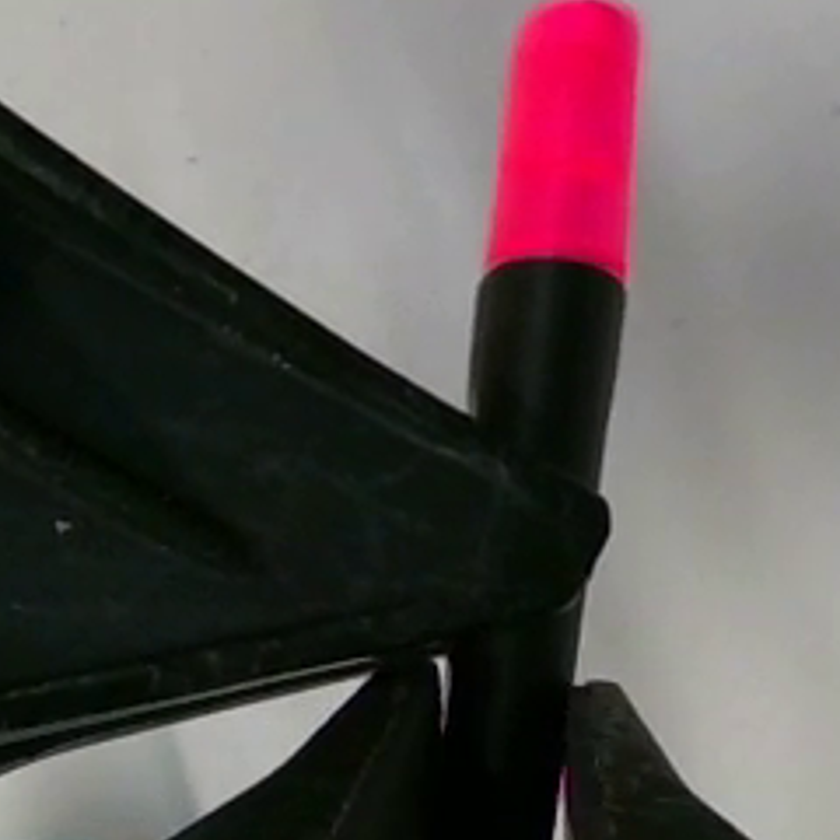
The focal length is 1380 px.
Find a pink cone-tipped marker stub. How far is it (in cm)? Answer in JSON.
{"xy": [572, 89], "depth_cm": 15.3}
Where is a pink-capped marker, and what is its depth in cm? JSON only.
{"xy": [558, 264], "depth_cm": 14.8}
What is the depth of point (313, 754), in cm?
11.8
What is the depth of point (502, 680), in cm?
14.3
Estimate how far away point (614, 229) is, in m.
0.153
